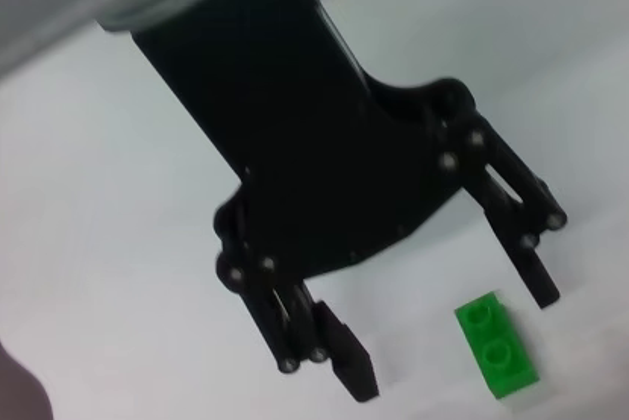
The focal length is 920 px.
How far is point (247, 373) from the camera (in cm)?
34.8
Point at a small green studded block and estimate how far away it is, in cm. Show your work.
Position in the image: (497, 346)
Edge pixels: (475, 299), (518, 391)
Apparent size = √((518 - 475)² + (391 - 299)²) = 102 px
Physical size ≈ 3.2 cm
Depth = focal length · physical size / apparent size = 920 · 3.2 / 102 = 28.9 cm
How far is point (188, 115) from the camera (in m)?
0.458
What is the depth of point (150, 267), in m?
0.405
